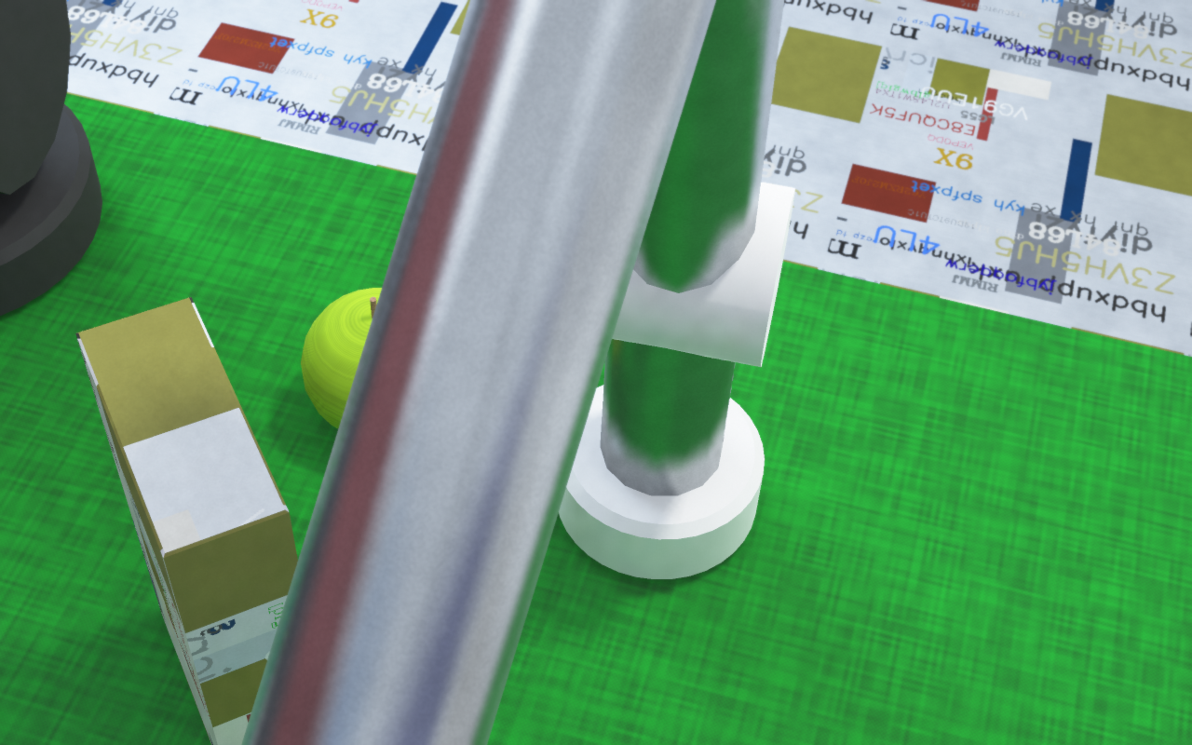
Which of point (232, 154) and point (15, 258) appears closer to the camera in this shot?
point (15, 258)

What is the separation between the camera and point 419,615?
31.3 centimetres

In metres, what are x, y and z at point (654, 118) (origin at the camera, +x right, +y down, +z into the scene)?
(0.011, -0.048, 0.321)

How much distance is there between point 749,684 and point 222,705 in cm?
19.7

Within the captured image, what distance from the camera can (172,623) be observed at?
0.56 meters

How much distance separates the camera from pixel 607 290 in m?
0.32

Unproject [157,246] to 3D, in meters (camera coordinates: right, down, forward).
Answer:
(-0.194, -0.056, 0.752)

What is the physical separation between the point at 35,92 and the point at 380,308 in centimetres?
42.6

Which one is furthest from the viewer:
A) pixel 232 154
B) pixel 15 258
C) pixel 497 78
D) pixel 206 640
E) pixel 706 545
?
pixel 232 154

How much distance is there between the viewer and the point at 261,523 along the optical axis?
1.535 ft

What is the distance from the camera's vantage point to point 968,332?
0.74 metres

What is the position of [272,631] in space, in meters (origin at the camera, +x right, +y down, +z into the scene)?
(-0.097, 0.078, 0.509)

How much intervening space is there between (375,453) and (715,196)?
201 millimetres

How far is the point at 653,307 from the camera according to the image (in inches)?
21.43

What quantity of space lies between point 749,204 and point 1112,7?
1526mm

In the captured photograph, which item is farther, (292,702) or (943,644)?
(943,644)

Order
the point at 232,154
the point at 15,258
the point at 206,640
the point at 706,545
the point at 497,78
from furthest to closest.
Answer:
the point at 232,154 > the point at 15,258 > the point at 706,545 > the point at 206,640 > the point at 497,78

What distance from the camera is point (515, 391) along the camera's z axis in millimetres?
314

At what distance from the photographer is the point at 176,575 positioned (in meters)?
0.47

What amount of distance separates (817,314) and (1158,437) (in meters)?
0.15

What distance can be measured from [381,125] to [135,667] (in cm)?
117.2

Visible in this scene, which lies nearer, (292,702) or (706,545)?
(292,702)

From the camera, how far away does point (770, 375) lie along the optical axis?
0.72 metres
